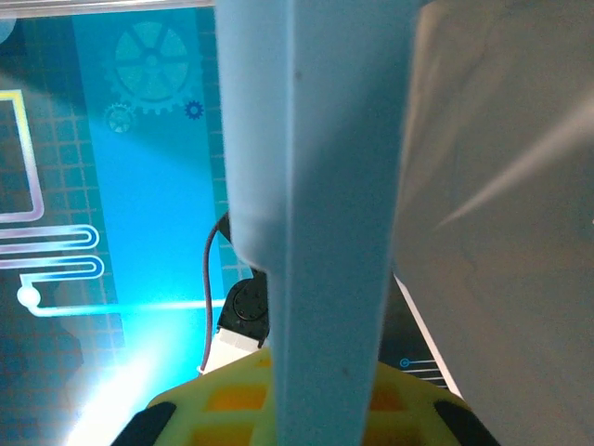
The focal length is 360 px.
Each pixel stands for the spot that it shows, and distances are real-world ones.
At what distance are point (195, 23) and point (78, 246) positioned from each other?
1.352 feet

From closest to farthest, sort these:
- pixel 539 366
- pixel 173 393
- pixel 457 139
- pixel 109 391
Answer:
pixel 173 393 < pixel 539 366 < pixel 457 139 < pixel 109 391

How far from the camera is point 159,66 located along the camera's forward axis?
563 millimetres

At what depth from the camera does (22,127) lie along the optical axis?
22.71 inches

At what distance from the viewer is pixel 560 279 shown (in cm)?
29.5

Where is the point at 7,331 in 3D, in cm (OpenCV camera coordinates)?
(-52.0, 18.7, 64.4)

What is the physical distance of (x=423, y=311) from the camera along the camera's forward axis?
27.9 cm

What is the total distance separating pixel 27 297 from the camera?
0.631m

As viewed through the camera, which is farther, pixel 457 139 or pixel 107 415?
pixel 107 415

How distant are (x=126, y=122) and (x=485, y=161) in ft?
1.711

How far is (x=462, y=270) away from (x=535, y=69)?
0.181 meters

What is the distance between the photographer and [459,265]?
1.071ft

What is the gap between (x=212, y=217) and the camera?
0.609 m

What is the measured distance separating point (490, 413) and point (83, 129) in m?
0.644

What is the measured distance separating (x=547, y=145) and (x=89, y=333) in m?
0.729

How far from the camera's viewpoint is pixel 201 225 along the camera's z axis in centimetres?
61.2

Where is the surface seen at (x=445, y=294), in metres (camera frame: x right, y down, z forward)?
(0.119, 0.054, 0.292)

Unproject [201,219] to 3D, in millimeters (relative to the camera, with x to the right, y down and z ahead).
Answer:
(-162, -12, 610)

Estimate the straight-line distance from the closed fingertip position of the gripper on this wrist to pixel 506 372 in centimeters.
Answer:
18.5

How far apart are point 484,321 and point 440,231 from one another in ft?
0.360

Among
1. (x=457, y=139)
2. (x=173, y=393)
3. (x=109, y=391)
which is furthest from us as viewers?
(x=109, y=391)

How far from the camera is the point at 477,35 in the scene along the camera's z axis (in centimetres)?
29.1

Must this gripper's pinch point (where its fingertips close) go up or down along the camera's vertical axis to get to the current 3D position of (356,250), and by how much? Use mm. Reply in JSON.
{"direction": "up", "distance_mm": 32}

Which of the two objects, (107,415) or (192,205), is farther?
(107,415)

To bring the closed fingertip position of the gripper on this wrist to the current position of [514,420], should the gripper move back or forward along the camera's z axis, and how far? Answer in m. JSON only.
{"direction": "forward", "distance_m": 0.097}

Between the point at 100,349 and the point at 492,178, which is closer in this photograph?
the point at 492,178

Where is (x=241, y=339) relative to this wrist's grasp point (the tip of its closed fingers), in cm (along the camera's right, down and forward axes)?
(-6.4, 9.1, 31.0)
